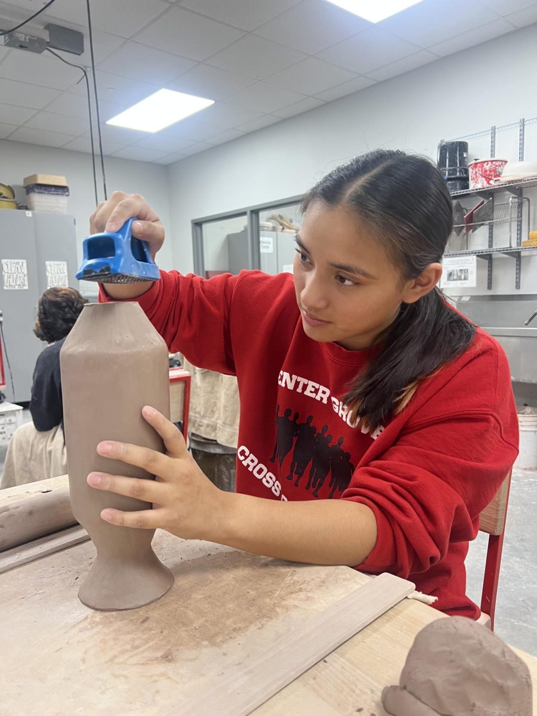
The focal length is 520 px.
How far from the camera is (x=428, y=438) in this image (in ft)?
2.35

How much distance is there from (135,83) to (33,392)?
109 inches

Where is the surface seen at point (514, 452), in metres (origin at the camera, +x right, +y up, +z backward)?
(0.35, -0.14, -0.74)

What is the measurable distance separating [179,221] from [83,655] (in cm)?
594

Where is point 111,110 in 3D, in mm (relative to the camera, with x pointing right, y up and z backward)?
(-1306, 2062, -4312)

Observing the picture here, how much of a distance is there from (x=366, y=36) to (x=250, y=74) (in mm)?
898

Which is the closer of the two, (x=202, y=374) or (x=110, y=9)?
(x=202, y=374)

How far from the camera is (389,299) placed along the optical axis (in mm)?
776

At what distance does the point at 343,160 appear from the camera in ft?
13.9

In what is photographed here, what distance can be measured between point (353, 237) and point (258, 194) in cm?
459

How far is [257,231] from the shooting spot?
523 cm

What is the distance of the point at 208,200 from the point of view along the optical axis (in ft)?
18.5

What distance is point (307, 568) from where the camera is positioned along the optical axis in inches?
26.3

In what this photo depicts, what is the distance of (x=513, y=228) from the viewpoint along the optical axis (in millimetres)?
3309

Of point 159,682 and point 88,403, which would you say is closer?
point 159,682

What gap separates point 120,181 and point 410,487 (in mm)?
5815

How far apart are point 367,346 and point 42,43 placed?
10.7 feet

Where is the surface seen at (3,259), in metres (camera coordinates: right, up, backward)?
(-2.33, 0.87, -4.55)

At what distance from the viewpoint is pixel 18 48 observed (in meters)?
3.20

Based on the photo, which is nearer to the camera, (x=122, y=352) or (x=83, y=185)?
(x=122, y=352)

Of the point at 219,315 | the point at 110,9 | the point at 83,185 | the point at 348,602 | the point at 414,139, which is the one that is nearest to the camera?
the point at 348,602

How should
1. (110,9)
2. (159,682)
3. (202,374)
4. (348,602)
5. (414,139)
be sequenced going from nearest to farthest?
(159,682), (348,602), (202,374), (110,9), (414,139)

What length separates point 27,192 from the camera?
4820 millimetres
